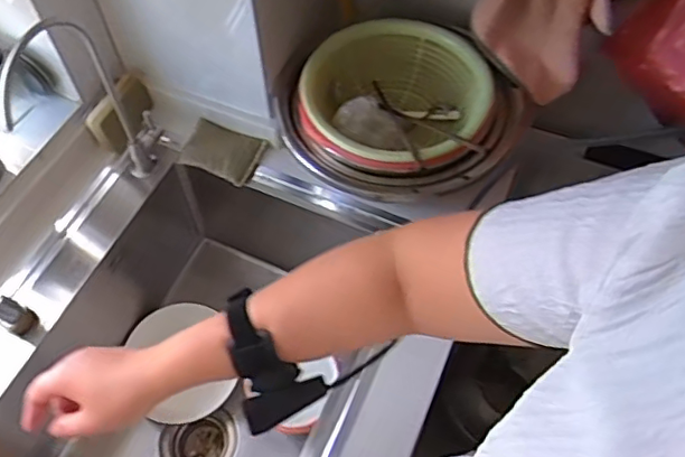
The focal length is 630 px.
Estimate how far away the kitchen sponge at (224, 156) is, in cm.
92.3
